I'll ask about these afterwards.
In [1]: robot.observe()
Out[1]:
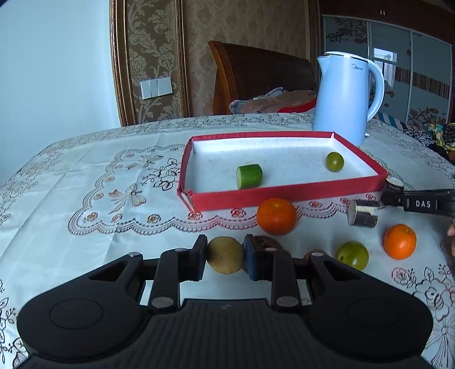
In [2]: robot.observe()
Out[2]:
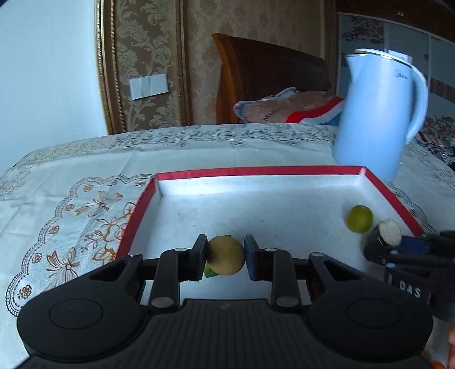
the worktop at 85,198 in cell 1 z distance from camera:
0.29m
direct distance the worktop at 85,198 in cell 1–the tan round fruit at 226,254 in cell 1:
0.28m
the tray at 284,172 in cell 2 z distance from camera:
0.28m
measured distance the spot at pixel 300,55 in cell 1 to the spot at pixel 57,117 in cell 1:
2.58m
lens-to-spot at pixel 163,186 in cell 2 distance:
0.27m
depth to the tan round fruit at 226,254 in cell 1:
0.13m
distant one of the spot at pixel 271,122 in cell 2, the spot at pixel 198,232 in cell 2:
the spot at pixel 271,122 in cell 2
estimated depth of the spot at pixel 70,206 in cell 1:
0.27m
